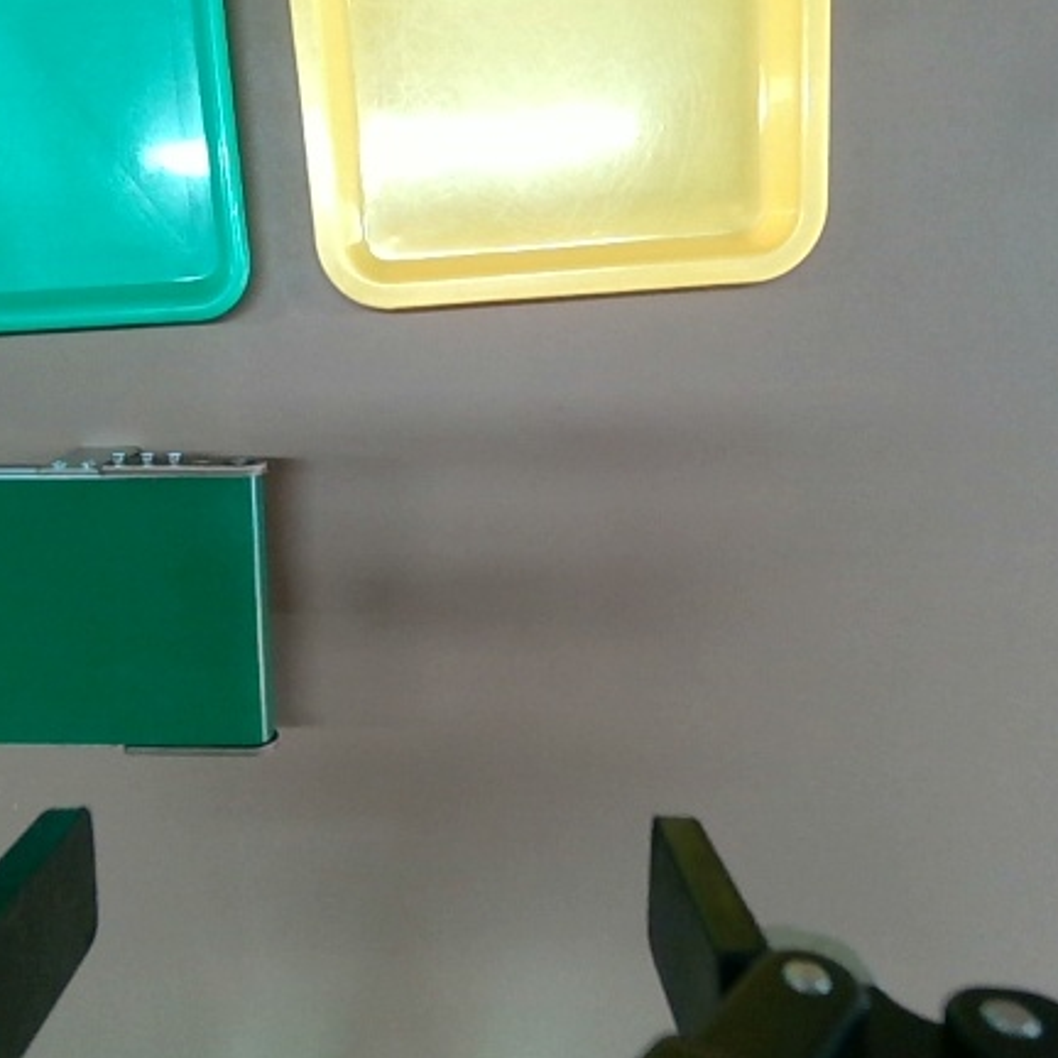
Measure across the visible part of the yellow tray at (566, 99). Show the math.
True span ≈ 26.7 cm
Edges: (304, 105), (826, 105)
Span in pixels = 826 − 304 = 522 px
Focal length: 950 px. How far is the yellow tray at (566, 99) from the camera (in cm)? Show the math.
Depth = focal length × true span ÷ span in pixels = 950 × 26.7 ÷ 522 = 48.6 cm
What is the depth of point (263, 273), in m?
0.522
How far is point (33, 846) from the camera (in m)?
0.134
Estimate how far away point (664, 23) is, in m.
0.490
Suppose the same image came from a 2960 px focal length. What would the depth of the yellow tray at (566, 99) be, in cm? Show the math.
Depth = focal length × true span ÷ span in pixels = 2960 × 26.7 ÷ 522 = 151.4 cm
